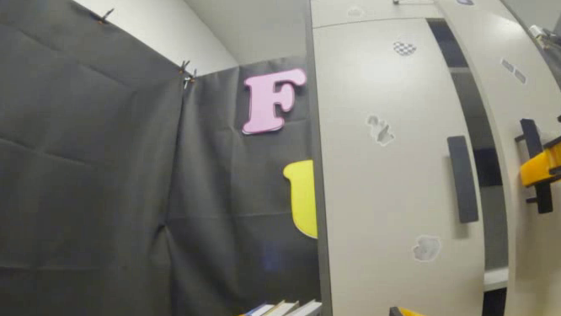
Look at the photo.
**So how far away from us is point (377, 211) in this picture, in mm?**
396 mm.

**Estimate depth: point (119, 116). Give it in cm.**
92.6 cm.

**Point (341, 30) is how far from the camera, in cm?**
53.3 cm.

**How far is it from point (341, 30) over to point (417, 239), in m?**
0.508 m.

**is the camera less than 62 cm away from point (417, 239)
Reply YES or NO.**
YES.

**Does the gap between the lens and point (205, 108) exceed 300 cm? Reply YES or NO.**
NO.

